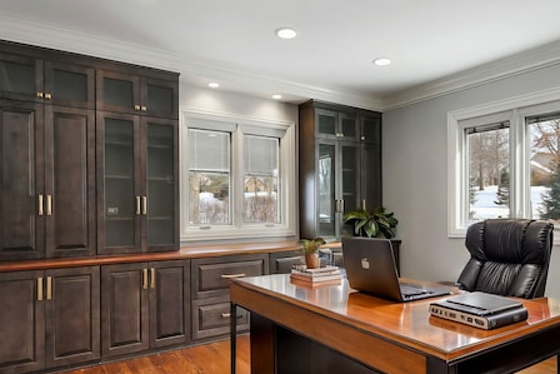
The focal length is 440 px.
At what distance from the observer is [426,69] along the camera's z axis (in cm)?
426

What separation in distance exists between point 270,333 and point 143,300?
1.74 m

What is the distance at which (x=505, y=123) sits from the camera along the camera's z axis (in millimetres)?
4072

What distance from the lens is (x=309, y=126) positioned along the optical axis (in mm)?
4916

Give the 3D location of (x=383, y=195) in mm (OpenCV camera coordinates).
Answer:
(1294, 110, 5370)

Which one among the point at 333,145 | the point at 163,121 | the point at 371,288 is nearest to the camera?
the point at 371,288

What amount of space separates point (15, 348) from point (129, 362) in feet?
2.56

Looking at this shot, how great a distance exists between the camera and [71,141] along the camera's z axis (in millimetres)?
3580

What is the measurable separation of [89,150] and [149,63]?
0.91m

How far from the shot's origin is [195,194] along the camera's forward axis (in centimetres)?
454

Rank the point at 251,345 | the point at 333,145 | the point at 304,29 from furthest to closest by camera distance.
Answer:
1. the point at 333,145
2. the point at 304,29
3. the point at 251,345

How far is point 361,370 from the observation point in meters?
2.54

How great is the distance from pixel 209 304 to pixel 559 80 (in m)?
3.60

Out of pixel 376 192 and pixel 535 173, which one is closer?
pixel 535 173

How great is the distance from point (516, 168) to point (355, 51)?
6.07 feet

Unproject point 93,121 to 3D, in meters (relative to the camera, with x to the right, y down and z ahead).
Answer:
(-1.49, -0.52, 3.67)

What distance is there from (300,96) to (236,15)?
1.73 m

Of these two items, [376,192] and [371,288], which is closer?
[371,288]

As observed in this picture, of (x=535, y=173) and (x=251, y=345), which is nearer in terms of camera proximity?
(x=251, y=345)

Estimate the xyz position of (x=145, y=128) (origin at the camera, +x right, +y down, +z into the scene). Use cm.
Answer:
(-115, -50, 390)

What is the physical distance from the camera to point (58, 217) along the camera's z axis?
3.51 metres

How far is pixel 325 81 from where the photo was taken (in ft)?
15.6

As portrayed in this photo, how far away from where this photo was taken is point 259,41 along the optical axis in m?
3.66
